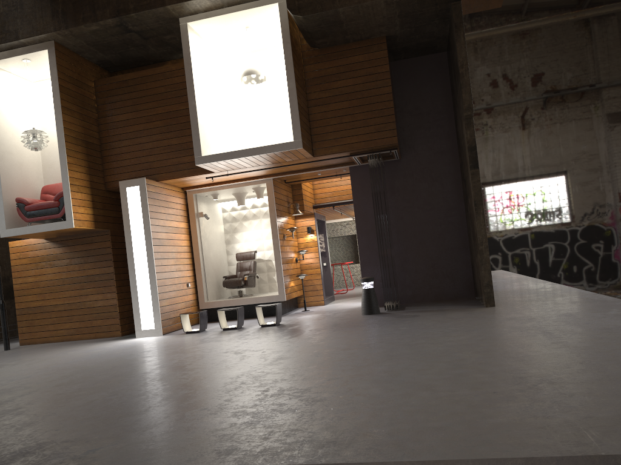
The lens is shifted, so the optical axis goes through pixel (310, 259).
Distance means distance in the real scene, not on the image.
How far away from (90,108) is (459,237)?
26.2 ft

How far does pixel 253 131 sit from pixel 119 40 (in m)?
3.06

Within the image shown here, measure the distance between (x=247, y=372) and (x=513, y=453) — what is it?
337 centimetres

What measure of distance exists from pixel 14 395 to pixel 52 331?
19.9ft

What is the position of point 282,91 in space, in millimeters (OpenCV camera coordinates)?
(-583, -3481, 11100)

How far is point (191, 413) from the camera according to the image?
4.18 m

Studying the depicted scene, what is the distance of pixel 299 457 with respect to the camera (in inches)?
116

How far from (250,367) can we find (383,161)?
628 cm

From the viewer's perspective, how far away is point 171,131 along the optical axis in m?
10.8

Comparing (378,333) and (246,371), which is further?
(378,333)

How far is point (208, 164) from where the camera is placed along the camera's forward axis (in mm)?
9756

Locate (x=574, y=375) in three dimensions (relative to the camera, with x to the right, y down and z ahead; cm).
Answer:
(198, 87, 403)

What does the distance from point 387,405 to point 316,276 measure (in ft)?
31.2

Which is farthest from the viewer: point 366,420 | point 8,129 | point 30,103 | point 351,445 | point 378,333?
point 30,103

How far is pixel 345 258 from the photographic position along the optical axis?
21.9 meters

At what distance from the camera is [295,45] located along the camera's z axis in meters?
9.73

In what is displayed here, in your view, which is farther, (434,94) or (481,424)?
(434,94)

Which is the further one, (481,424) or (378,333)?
(378,333)

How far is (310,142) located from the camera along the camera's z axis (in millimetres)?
10046

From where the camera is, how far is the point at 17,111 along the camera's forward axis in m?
10.9

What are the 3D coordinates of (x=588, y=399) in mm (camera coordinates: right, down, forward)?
(1761, 888, 3402)

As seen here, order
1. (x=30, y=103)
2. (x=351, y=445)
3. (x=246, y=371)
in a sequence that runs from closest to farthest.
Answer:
(x=351, y=445), (x=246, y=371), (x=30, y=103)

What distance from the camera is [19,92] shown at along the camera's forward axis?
1106 centimetres
